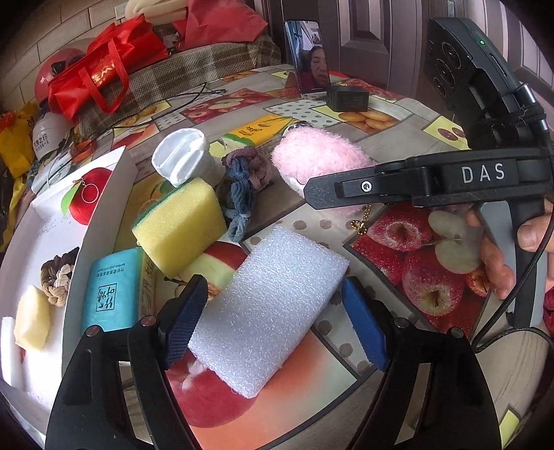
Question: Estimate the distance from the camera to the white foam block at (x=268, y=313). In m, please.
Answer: 0.099

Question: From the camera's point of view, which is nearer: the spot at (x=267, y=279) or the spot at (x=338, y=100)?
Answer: spot at (x=267, y=279)

